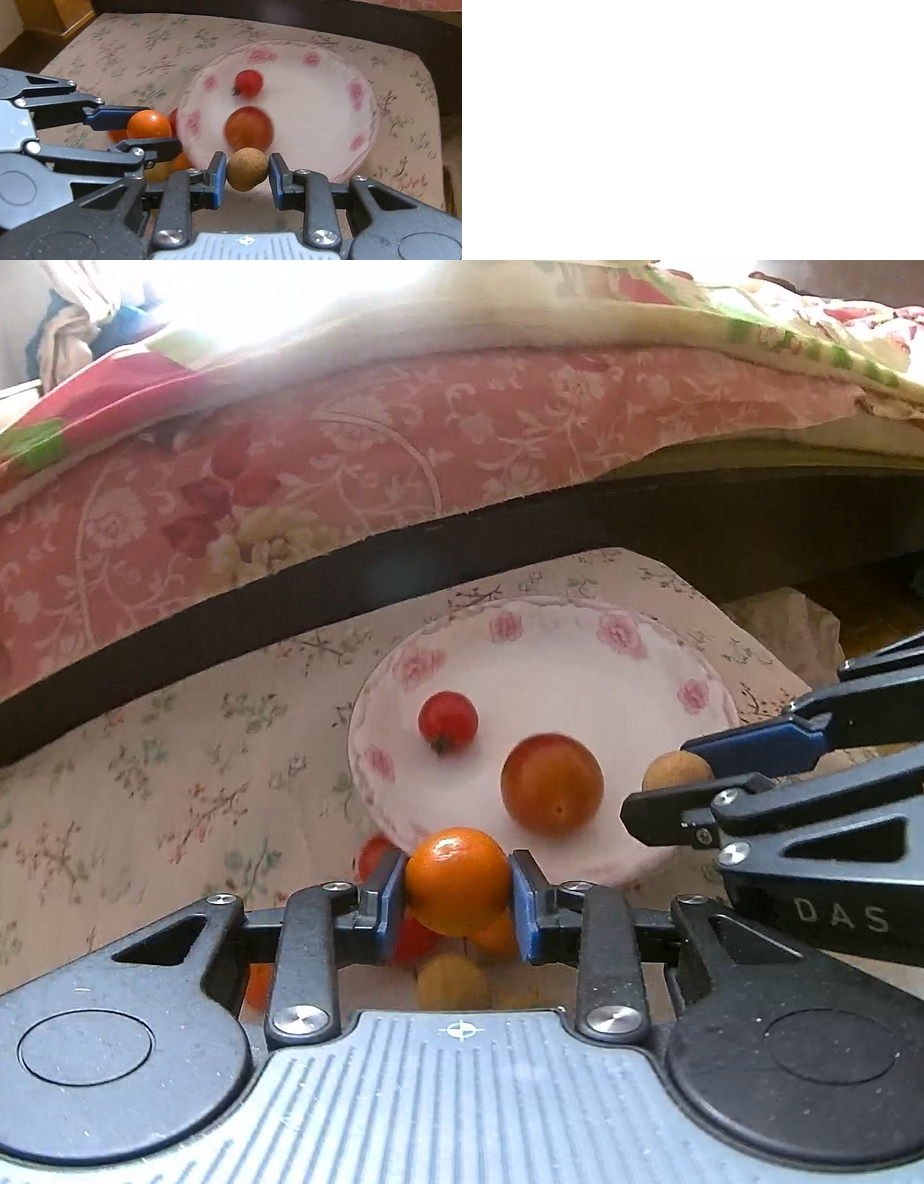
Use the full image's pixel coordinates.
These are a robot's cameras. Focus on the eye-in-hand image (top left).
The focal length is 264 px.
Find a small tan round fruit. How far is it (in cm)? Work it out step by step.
Location: (246, 169)
Edges: (236, 152), (257, 185)
Apparent span = √((257 - 236)² + (185 - 152)²) = 39 px
Physical span ≈ 2.2 cm
Distance from the camera = focal length × physical span / apparent span = 264 × 2.2 / 39 = 14.9 cm
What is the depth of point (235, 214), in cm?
20.4
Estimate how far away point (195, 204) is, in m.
0.09
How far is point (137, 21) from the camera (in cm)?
43.2
